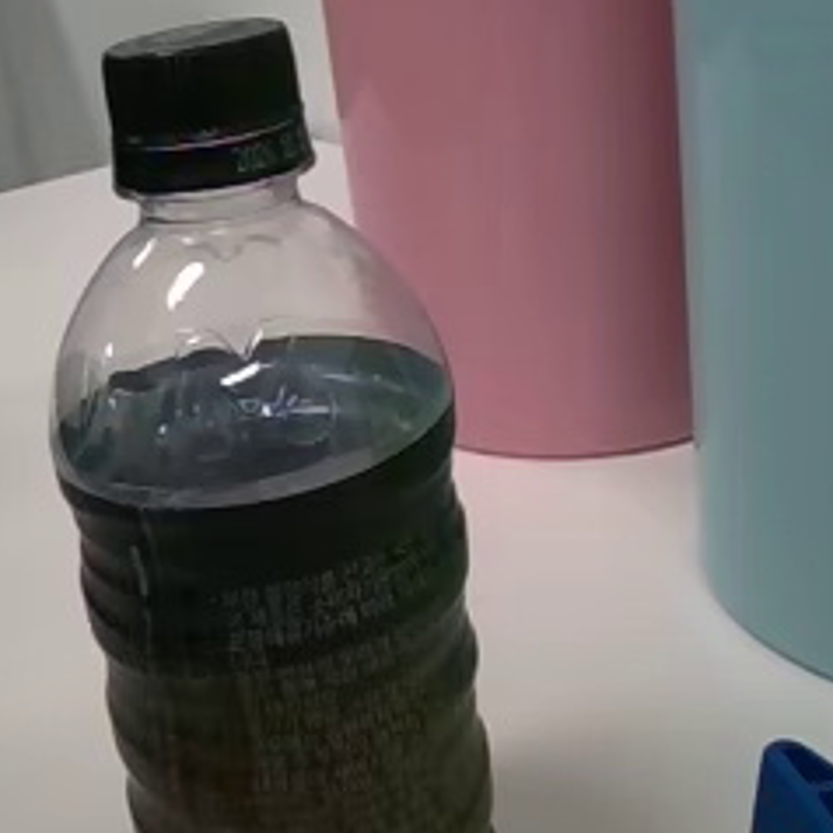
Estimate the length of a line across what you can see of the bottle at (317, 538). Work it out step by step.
Actual size ≈ 6.3 cm
Edge pixels: (83, 562), (463, 524)
Apparent size = √((463 − 83)² + (562 − 524)²) = 382 px
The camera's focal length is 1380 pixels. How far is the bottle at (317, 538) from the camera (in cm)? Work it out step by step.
Depth = focal length × actual size / apparent size = 1380 × 6.3 / 382 = 22.8 cm
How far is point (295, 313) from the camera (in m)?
0.213
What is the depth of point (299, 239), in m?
0.217
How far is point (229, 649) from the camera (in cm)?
21.6
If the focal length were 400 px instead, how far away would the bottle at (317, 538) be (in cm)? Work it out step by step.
Depth = focal length × actual size / apparent size = 400 × 6.3 / 382 = 6.6 cm
